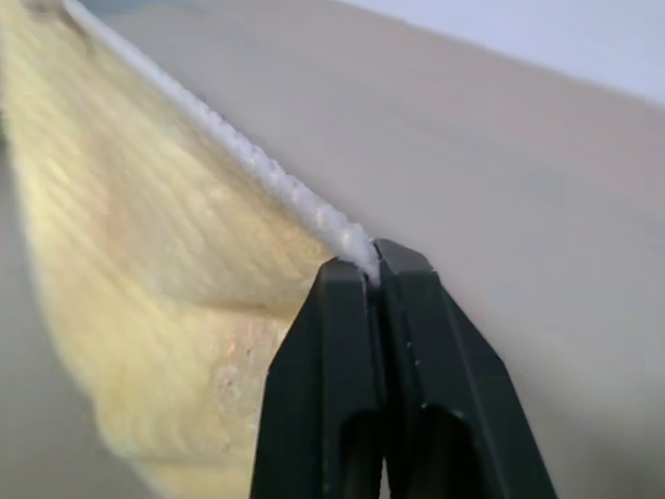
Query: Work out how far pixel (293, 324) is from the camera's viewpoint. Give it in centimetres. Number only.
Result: 7.4
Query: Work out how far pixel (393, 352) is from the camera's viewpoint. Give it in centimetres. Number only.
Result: 7.0
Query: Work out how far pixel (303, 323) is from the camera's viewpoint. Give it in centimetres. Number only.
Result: 7.4
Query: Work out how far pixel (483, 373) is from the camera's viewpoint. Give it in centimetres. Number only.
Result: 6.6
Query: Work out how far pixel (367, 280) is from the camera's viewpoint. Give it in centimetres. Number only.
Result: 8.2
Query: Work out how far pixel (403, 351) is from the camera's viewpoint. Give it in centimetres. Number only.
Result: 6.7
